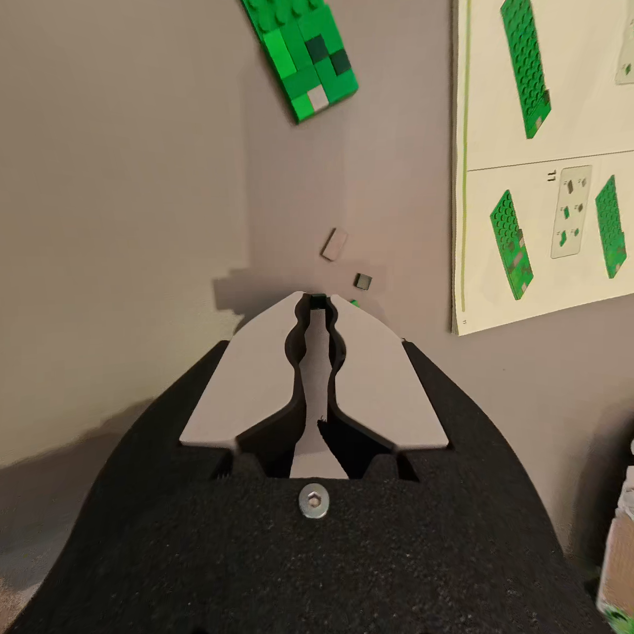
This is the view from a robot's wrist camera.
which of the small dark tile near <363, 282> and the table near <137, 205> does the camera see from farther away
The small dark tile
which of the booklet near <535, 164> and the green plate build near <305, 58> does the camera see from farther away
The booklet
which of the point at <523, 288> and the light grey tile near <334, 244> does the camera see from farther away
The point at <523, 288>
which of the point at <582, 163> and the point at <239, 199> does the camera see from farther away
The point at <582, 163>
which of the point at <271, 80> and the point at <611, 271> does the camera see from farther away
The point at <611, 271>
